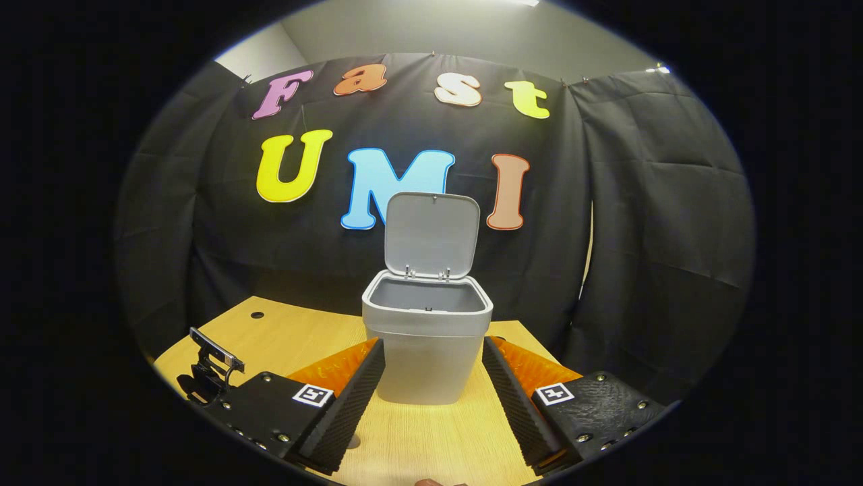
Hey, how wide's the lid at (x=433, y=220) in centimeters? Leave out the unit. 18.3
